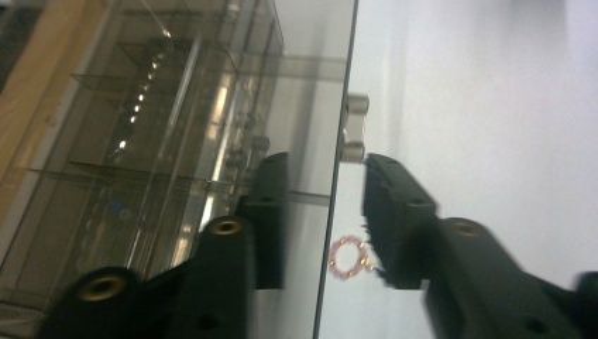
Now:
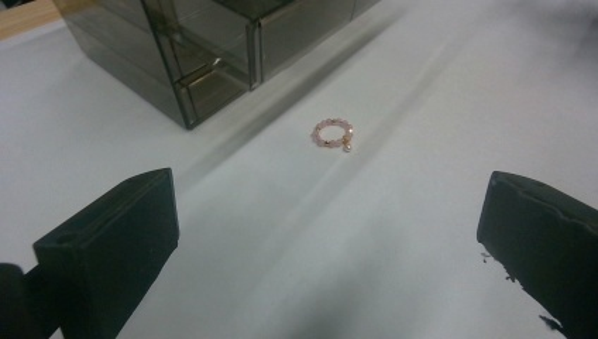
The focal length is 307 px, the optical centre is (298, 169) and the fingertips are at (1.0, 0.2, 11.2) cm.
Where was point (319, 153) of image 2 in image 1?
[348, 286]
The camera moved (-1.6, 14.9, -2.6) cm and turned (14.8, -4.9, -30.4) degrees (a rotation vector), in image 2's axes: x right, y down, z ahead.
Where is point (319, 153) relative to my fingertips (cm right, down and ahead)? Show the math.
Match in image 1: (348, 286)
Lens distortion: small
Without the rotation = (348, 286) rotated by (-14.8, 4.9, 30.4) degrees = (283, 406)
Disparity in y = 406 − 153 = 253 px
Pixels from centre = 406 − 169 = 237 px
Depth = (focal length × move down − pixels from centre × move ahead) / disparity = (307 × 14.9 − 237 × (-2.6)) / 253 = (4574.3 − (-616.2)) / 253 = 5190.5 / 253 = 20.5 cm
Right of the camera = (x − centre x) × depth / focal length = (319 − 298) × 20.5 / 307 = 1.4 cm
Down from the camera = (y − centre y) × depth / focal length = (153 − 169) × 20.5 / 307 = -1.1 cm
From the fingertips = (right, down, depth) − fingertips = (1.4, -1.1, 20.5) − (1.0, 0.2, 11.2) = (0.4, -1.3, 9.3) cm
Would closing now pinch that exact spot? no
